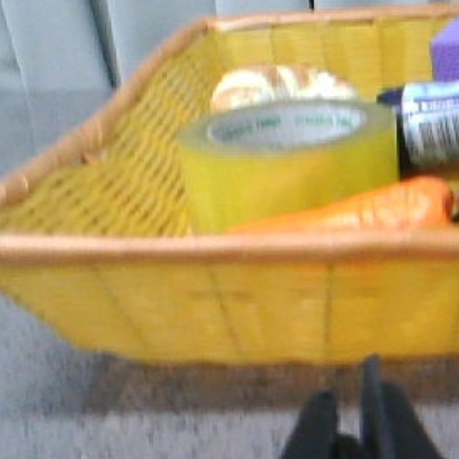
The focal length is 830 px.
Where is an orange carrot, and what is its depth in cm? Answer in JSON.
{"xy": [346, 205], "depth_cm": 34.5}
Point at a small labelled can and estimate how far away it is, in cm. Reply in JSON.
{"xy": [456, 118], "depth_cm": 45.1}
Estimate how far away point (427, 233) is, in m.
0.258
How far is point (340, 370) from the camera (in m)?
0.314
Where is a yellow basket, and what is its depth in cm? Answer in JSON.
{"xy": [363, 304], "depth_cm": 28.0}
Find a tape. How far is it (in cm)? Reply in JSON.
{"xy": [287, 162], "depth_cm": 37.1}
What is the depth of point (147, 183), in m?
0.435
